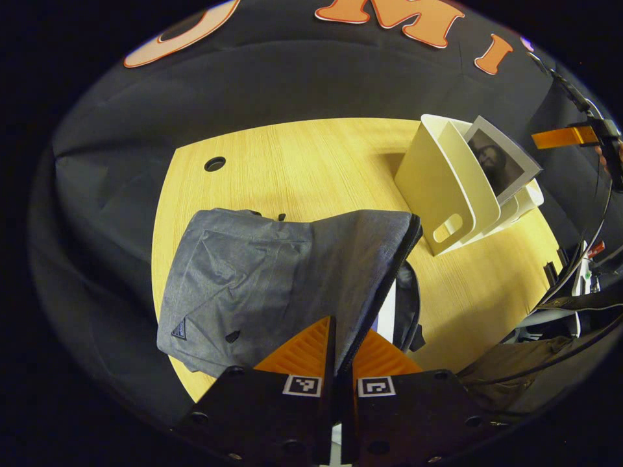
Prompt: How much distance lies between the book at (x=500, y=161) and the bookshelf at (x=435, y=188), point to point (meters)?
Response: I get 0.151 m.

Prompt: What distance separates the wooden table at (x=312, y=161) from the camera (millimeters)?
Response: Around 464 mm.

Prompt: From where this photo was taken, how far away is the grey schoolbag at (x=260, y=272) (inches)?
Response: I'd estimate 12.2 in.

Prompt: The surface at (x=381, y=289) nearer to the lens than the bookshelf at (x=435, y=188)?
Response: Yes

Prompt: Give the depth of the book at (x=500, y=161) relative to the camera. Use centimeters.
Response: It's 23.5 cm away.

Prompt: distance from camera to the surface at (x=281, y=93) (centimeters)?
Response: That's 42.9 cm.

